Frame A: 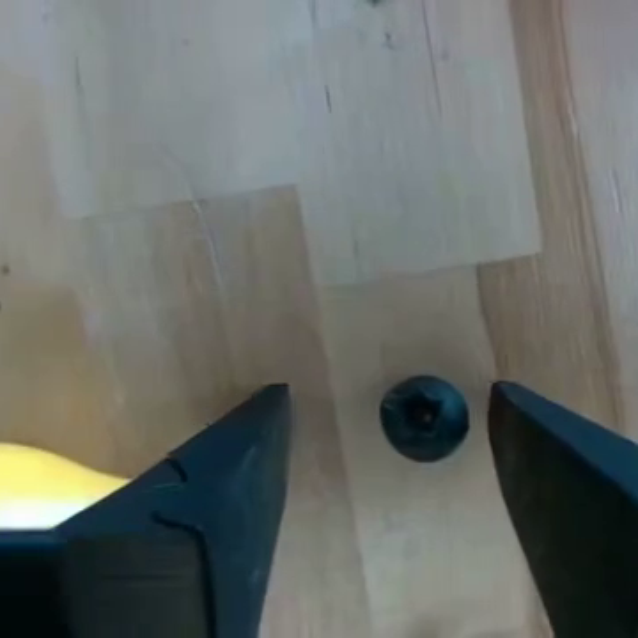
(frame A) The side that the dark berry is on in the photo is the right.
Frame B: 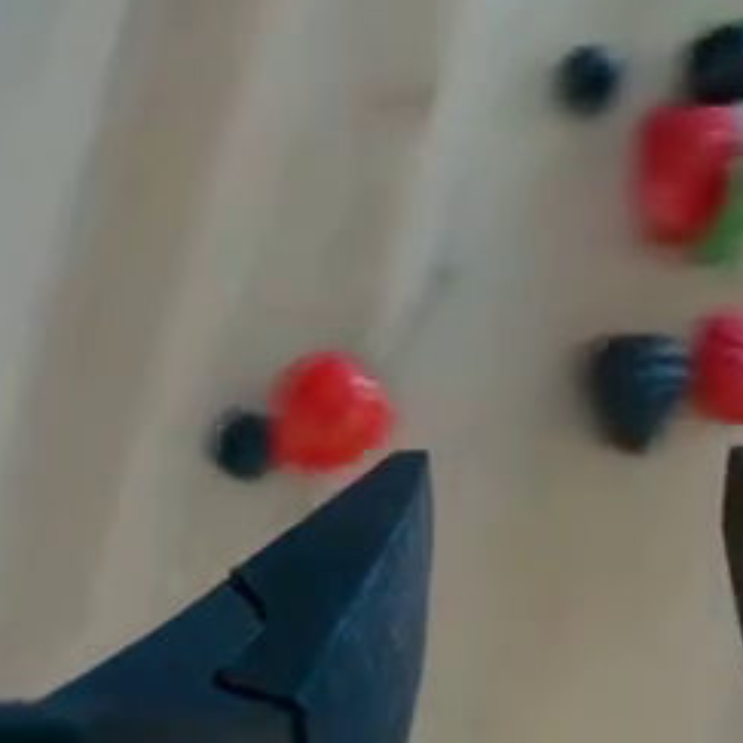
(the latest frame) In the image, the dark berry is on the right.
